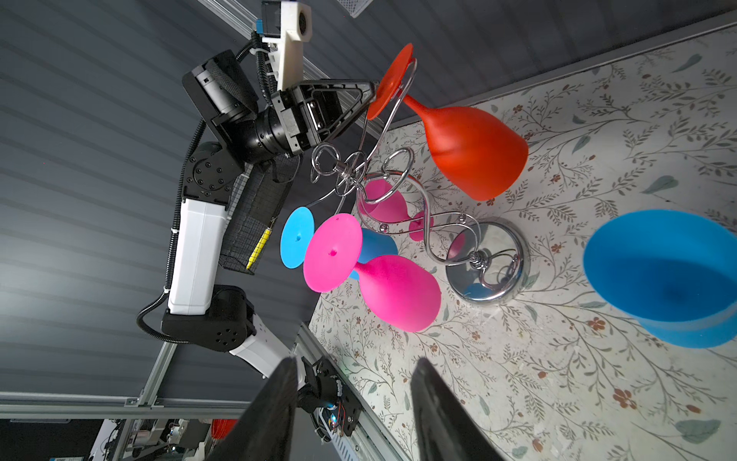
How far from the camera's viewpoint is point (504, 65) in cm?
55.5

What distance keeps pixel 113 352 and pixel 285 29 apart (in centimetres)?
84.7

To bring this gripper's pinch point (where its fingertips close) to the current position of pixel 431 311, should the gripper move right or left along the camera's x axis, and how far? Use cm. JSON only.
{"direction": "right", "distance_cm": 8.2}

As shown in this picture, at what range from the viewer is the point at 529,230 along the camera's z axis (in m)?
0.431

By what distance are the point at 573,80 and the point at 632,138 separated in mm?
156

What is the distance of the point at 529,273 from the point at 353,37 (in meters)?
0.630

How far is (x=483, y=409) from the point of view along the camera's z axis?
0.396 meters

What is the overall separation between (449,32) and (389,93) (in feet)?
1.303

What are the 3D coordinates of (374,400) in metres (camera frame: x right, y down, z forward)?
(0.039, 0.354, 0.562)

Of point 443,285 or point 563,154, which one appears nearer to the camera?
point 563,154

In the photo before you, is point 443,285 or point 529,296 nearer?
point 529,296

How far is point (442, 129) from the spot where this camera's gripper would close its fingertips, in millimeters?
254

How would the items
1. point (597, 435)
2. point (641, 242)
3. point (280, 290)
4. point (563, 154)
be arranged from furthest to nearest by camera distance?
point (280, 290)
point (563, 154)
point (597, 435)
point (641, 242)

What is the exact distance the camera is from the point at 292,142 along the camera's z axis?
0.294m

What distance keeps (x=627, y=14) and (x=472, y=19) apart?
0.742 feet

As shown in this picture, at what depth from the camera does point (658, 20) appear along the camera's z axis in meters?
0.386

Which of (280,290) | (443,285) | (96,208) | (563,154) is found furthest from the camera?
(280,290)

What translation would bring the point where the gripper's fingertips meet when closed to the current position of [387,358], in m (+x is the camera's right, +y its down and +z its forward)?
(0.066, 0.224, 0.482)

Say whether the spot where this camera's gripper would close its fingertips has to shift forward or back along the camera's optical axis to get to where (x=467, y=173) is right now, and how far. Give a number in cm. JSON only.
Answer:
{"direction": "forward", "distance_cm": 20.1}

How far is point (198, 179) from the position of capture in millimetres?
325

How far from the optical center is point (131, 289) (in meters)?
0.677

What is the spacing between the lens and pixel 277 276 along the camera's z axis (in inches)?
34.38

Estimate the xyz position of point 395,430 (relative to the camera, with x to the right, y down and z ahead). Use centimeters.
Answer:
(7.5, 36.9, 49.9)

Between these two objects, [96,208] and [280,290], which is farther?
[280,290]

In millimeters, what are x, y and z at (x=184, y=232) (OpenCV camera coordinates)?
(-230, 7, 344)

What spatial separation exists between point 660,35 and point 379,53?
50.5 centimetres

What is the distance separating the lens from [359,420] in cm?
58.0
